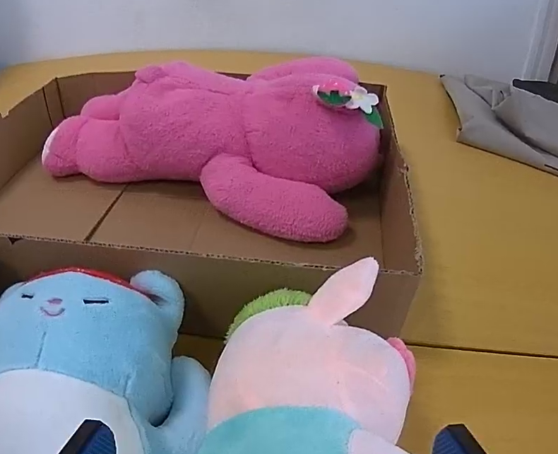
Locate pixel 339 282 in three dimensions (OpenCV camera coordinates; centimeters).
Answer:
(3.0, 2.7, 21.6)

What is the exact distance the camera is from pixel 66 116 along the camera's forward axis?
1.837 feet

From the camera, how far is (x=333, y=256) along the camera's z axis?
368 mm

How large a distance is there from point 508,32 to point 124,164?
89.8 cm

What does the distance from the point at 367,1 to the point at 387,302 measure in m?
0.812

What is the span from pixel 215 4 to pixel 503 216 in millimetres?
754

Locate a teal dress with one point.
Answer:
(305, 449)

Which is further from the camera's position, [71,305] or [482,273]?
[482,273]

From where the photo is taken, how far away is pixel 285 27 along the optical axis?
0.908m

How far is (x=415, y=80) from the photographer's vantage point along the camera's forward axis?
2.854 feet

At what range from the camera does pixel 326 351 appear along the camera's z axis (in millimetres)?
180

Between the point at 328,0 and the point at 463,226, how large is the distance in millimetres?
658

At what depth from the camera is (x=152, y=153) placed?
39.7cm

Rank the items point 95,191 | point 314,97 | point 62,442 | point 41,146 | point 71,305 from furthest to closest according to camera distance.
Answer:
1. point 41,146
2. point 95,191
3. point 314,97
4. point 71,305
5. point 62,442

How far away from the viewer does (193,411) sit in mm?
213

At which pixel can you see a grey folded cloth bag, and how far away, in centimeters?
(530, 124), 60.7 centimeters

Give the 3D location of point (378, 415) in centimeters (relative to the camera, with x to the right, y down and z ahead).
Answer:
(4.2, 7.6, 16.3)

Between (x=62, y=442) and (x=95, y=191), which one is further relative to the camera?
(x=95, y=191)

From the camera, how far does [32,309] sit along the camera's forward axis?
0.624 ft
